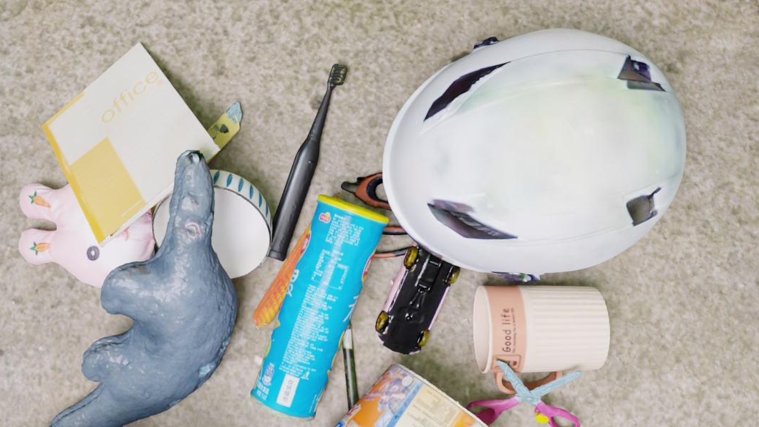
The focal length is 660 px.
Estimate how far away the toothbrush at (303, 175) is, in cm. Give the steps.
Edges: (338, 64), (273, 258)
Real size across the view ≈ 21.2 cm
Size in pixels = sqrt((338 - 273)^2 + (258 - 64)^2) = 205 px
Depth = focal length * real size / size in pixels = 660 * 21.2 / 205 = 68.3 cm
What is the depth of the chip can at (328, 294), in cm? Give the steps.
Edges: (347, 202), (270, 408)
Real size across the view ≈ 21.4 cm
Size in pixels = sqrt((347 - 270)^2 + (408 - 202)^2) = 220 px
Depth = focal length * real size / size in pixels = 660 * 21.4 / 220 = 64.2 cm
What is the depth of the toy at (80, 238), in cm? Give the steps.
Edges: (20, 207), (154, 250)
Real size across the view ≈ 14.8 cm
Size in pixels = sqrt((154 - 20)^2 + (250 - 207)^2) = 141 px
Depth = focal length * real size / size in pixels = 660 * 14.8 / 141 = 69.3 cm
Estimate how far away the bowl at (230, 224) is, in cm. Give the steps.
Edges: (152, 226), (271, 226)
Real size across the view ≈ 12.0 cm
Size in pixels = 271 - 152 = 119 px
Depth = focal length * real size / size in pixels = 660 * 12.0 / 119 = 66.6 cm
